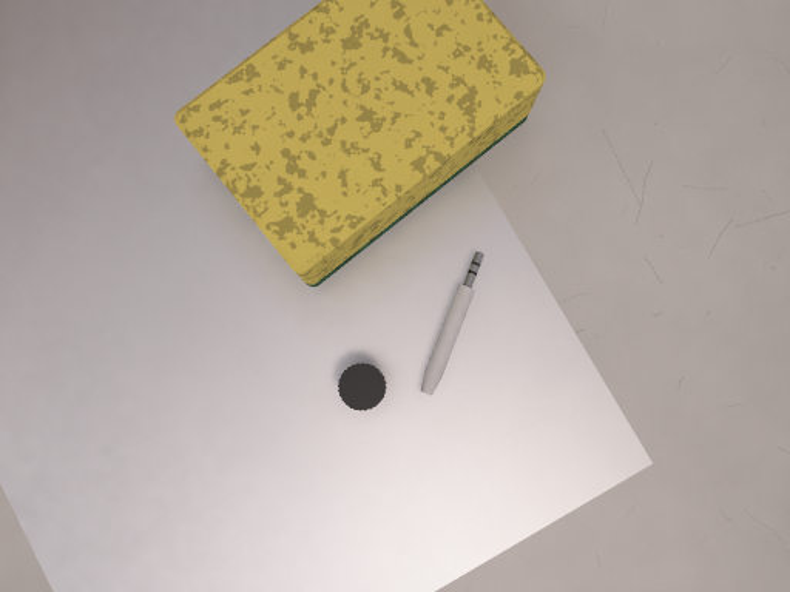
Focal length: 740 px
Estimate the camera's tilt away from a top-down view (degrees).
7
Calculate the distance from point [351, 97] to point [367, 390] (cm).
10
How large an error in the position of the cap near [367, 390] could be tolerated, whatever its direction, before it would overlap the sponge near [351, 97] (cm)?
3
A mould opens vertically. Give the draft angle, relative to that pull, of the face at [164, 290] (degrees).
90
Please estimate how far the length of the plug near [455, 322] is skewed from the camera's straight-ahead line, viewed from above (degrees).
26
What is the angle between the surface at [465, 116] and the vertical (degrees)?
90
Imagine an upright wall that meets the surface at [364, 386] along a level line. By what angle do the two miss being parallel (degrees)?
90
